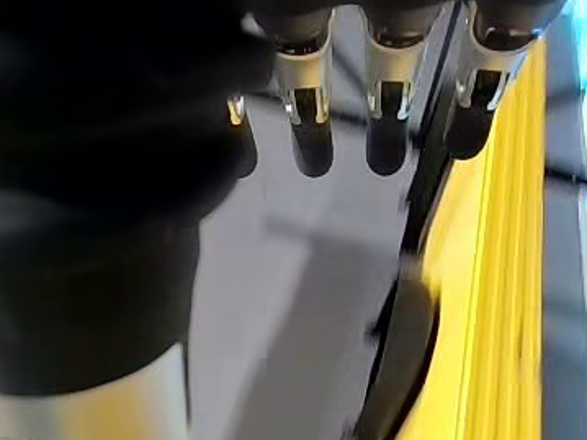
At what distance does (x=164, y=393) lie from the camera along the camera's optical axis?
0.091 meters

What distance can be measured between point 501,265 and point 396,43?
0.978ft

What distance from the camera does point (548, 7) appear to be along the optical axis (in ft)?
0.286

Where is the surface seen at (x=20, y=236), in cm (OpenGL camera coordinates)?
(-2.9, -0.2, -5.8)

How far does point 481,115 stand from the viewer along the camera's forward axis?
0.507 feet

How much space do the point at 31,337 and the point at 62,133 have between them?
0.032 metres

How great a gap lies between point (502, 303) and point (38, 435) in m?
0.355

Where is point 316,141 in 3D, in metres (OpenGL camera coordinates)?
(0.008, 0.028, -0.177)

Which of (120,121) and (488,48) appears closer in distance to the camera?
(120,121)

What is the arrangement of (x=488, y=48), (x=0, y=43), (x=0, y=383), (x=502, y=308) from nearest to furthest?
(x=0, y=43) < (x=0, y=383) < (x=488, y=48) < (x=502, y=308)

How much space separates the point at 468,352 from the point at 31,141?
0.340m

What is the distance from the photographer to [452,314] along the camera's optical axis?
413mm

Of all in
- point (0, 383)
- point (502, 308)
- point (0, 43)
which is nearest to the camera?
point (0, 43)

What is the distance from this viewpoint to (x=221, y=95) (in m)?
0.064

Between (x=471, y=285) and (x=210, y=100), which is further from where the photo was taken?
(x=471, y=285)

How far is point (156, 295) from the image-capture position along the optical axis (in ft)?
0.243

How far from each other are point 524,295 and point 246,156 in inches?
14.63

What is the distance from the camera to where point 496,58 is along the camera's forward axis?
0.411ft

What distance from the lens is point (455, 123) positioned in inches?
6.54

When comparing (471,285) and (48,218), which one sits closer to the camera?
(48,218)

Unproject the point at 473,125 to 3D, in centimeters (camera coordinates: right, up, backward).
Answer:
(6.0, 3.2, -16.1)

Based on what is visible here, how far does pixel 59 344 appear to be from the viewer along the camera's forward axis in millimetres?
72

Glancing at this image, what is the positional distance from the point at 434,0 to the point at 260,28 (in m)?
0.044
